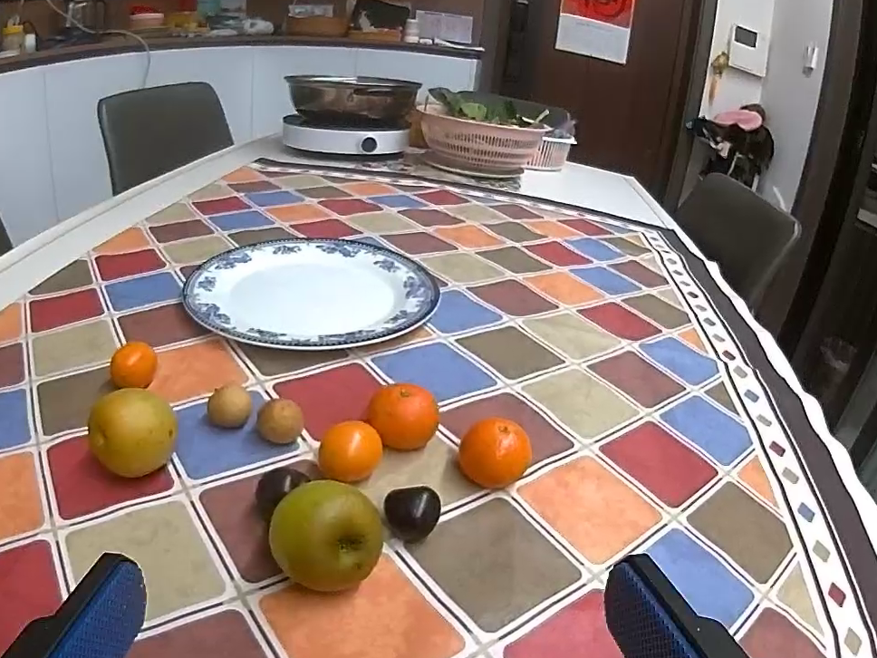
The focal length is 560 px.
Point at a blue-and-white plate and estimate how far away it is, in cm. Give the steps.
Position in the image: (284, 293)
Edges: (183, 294), (438, 294)
Size in pixels = 438 − 183 = 255 px
True size ≈ 21.7 cm
Depth = focal length × true size / size in pixels = 560 × 21.7 / 255 = 47.7 cm
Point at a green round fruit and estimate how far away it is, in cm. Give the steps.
Position in the image: (323, 526)
Edges: (269, 536), (382, 536)
Size in pixels = 382 − 269 = 113 px
True size ≈ 4.8 cm
Depth = focal length × true size / size in pixels = 560 × 4.8 / 113 = 23.8 cm
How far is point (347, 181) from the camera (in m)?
0.827
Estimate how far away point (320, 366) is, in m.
0.392
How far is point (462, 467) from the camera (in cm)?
30.3
